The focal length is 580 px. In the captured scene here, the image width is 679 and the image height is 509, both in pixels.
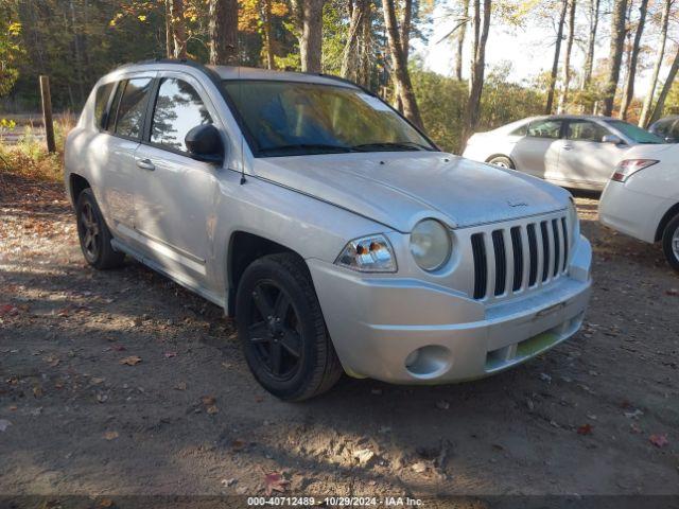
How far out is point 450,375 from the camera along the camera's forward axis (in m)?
2.77

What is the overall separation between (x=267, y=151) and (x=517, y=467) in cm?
219

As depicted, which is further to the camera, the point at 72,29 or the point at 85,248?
the point at 72,29

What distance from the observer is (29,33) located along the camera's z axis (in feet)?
124

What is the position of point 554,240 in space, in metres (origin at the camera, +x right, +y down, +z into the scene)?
(1.21, -0.08, 3.26)

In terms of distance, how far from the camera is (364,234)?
267 cm

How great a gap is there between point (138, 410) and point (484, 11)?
57.3ft

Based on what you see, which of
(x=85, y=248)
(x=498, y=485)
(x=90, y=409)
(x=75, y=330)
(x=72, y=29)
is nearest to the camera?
(x=498, y=485)

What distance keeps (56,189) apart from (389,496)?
9.09m

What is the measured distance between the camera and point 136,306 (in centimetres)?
473

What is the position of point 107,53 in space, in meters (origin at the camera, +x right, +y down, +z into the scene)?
(-16.59, -14.39, 41.41)

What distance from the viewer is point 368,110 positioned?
4.41 metres

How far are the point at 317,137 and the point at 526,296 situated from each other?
1657 millimetres

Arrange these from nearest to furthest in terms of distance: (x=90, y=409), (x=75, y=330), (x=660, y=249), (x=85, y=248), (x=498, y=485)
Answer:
(x=498, y=485)
(x=90, y=409)
(x=75, y=330)
(x=85, y=248)
(x=660, y=249)

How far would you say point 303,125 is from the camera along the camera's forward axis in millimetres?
3787

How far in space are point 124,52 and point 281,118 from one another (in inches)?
1708

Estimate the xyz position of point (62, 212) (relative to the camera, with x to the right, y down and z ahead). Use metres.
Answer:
(-3.96, -0.60, 8.27)

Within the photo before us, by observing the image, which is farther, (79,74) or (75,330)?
(79,74)

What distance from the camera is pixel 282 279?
9.84ft

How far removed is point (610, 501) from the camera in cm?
260

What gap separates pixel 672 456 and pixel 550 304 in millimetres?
969

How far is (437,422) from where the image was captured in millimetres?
3176

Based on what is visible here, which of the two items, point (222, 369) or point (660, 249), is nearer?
point (222, 369)
